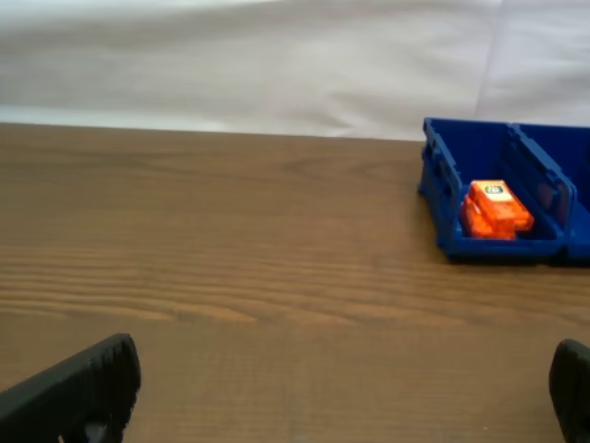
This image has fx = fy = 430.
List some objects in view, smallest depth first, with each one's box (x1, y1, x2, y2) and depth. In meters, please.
- orange packet: [464, 181, 533, 240]; 0.382 m
- blue plastic bin: [419, 119, 573, 257]; 0.475 m

